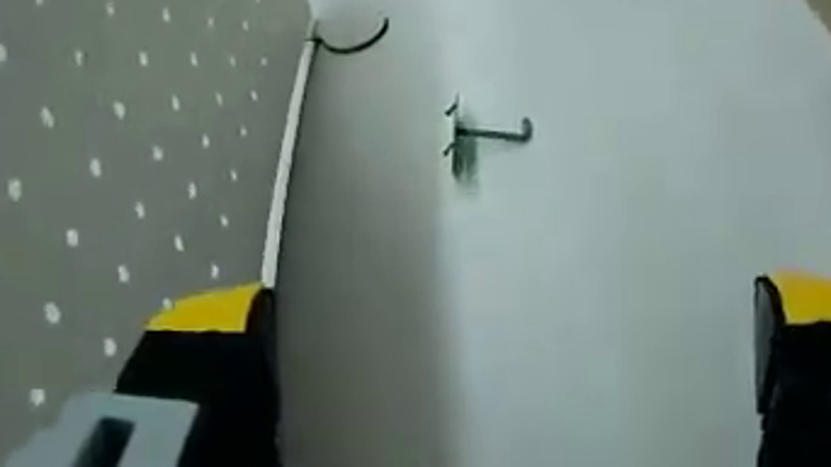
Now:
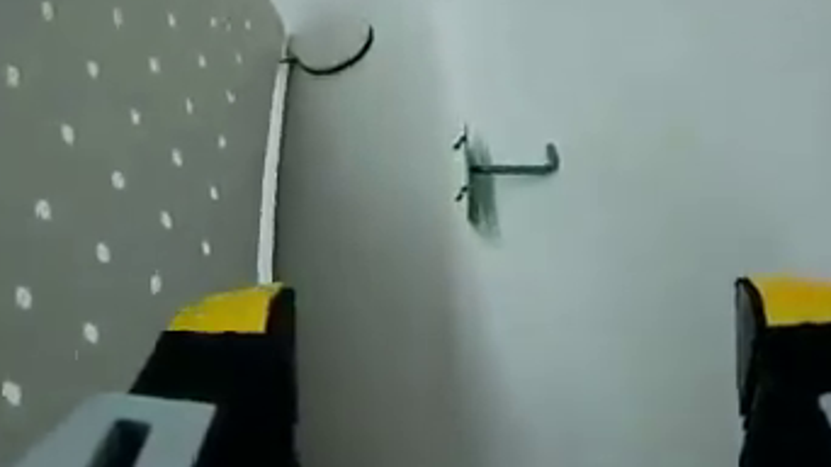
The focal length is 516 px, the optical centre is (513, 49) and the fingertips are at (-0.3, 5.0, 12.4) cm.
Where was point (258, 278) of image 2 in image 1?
[263, 254]
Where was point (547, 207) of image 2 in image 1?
[521, 171]
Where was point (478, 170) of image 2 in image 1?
[464, 132]
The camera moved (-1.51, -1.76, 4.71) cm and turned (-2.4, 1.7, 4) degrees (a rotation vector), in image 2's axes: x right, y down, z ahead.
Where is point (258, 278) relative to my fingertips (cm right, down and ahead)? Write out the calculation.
In image 1: (263, 254)
Lens distortion: too large to triangulate
Depth ≈ 19.5 cm
Right of the camera ≈ -11.4 cm
Down from the camera ≈ 10.3 cm
Offset = (right, down, depth) − fingertips = (-11.4, 10.3, 19.5) − (-0.3, 5.0, 12.4) = (-11.1, 5.3, 7.1) cm
Between the fingers? no
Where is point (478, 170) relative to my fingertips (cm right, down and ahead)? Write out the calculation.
In image 1: (464, 132)
Lens distortion: small
Without the rotation = (464, 132) rotated by (2.4, -1.7, -4) degrees = (454, 114)
Shift in y = 114 − 170 = -56 px
Pixels from centre = 114 − 49 = 65 px
Depth = (focal length × move down − pixels from centre × move ahead) ÷ shift = (516 × (-1.76) − 65 × 4.71) ÷ (-56) = (-908.16 − 306.15) ÷ (-56) = -1214.31 ÷ (-56) = 21.7 cm
Right of the camera = (x − centre x) × depth ÷ focal length = (478 − 513) × 21.7 ÷ 516 = -1.5 cm
Down from the camera = (y − centre y) × depth ÷ focal length = (170 − 49) × 21.7 ÷ 516 = 5.1 cm
Offset = (right, down, depth) − fingertips = (-1.5, 5.1, 21.7) − (-0.3, 5.0, 12.4) = (-1.2, 0.1, 9.3) cm
Between the fingers? no
